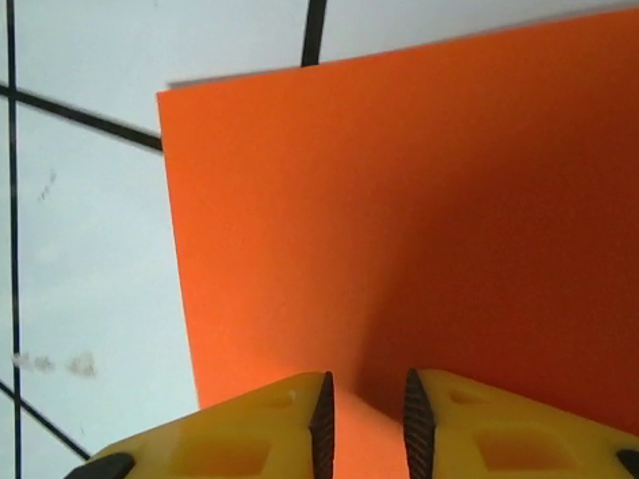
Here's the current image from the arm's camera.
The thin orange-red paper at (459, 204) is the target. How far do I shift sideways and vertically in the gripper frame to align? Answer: 1.3 cm right / 3.4 cm up
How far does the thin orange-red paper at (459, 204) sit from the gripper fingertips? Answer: 3.7 cm
